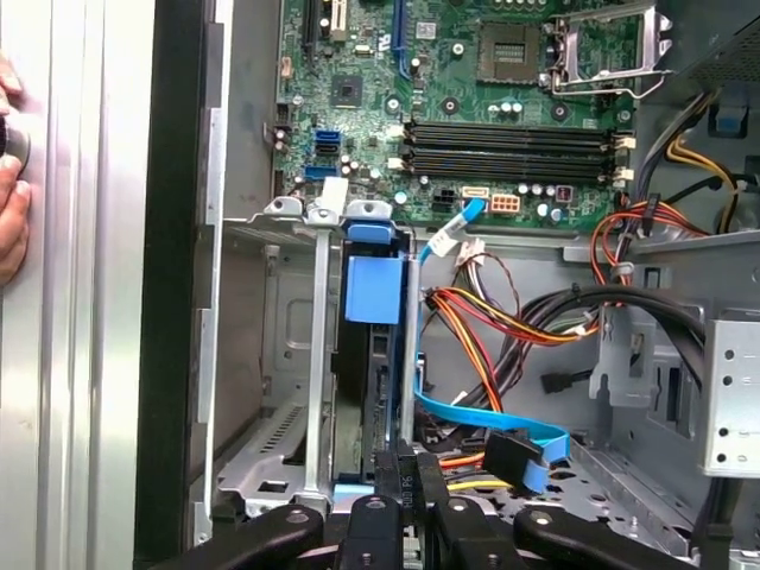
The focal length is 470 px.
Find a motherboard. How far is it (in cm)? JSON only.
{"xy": [425, 101], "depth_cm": 32.3}
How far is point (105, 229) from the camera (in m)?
0.352
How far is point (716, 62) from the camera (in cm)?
26.6
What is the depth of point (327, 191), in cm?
26.9
